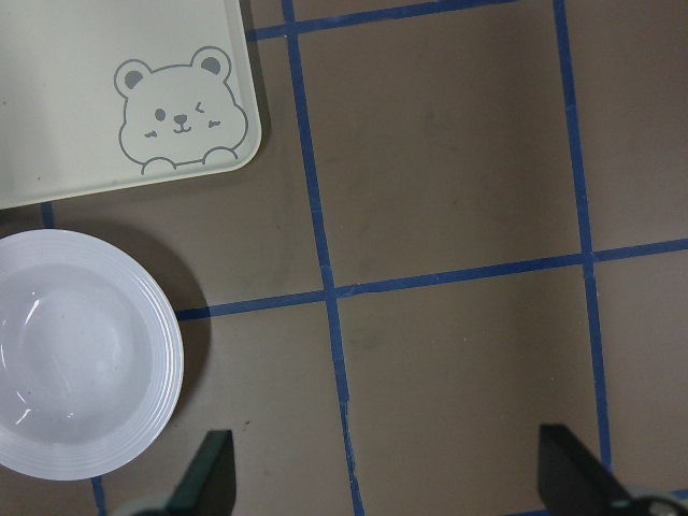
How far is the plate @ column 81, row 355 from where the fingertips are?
approximately 40.0 centimetres
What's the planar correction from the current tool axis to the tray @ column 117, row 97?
21.6 centimetres to the left, 16.8 centimetres up
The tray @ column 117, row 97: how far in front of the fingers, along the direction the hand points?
approximately 30.4 centimetres
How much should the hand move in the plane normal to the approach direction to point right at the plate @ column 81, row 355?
25.9 centimetres to the left, 6.6 centimetres down
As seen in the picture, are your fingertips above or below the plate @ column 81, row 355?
below
